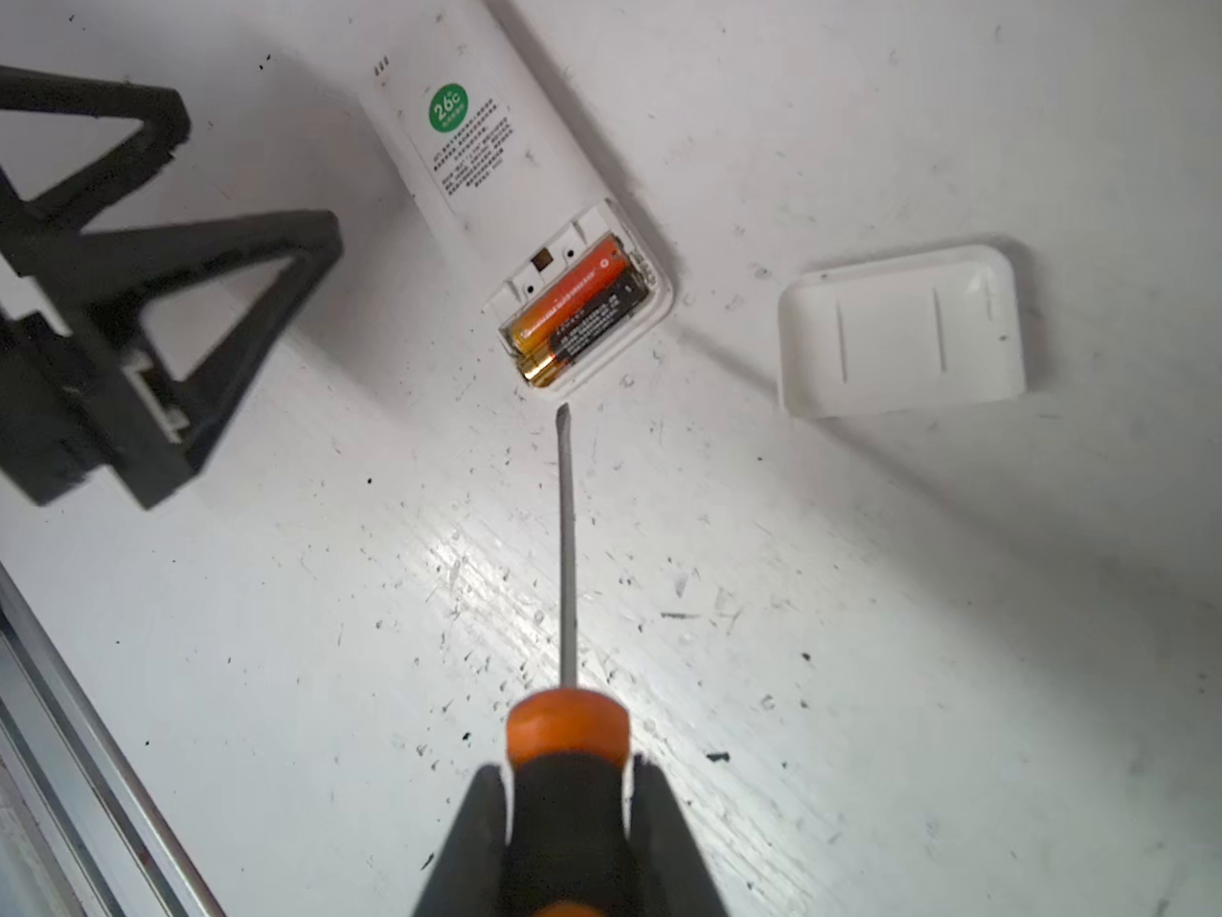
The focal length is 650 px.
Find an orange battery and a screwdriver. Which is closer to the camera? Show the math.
Orange battery: pixel (582, 283), depth ≈ 18.9 cm
Screwdriver: pixel (569, 865), depth ≈ 7.2 cm
Depths: 7.2 < 18.9
Answer: screwdriver
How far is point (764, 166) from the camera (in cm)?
18.5
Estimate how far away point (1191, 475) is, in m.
0.145
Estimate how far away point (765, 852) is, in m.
0.176
